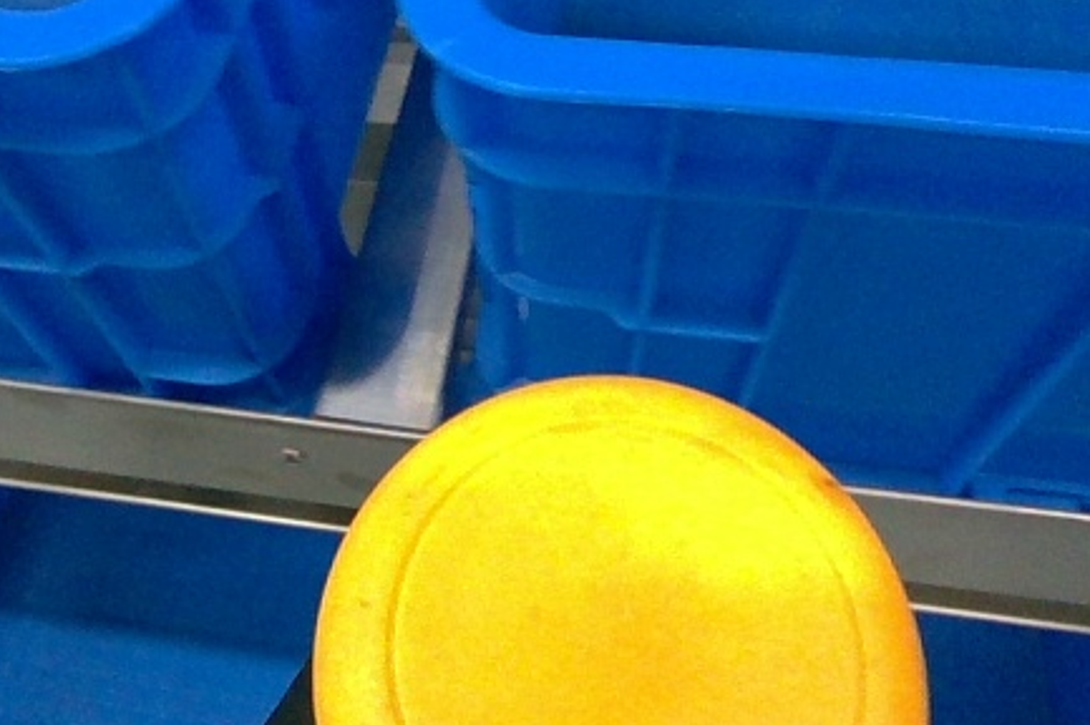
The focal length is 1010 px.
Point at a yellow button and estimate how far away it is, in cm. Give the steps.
Location: (620, 653)
Edges: (315, 648), (922, 648)
Apparent span = 922 - 315 = 607 px
Real span ≈ 4.0 cm
Depth = focal length * real span / apparent span = 1010 * 4.0 / 607 = 6.7 cm
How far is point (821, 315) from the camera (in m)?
0.213
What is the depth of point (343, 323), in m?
0.316
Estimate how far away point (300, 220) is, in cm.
27.8
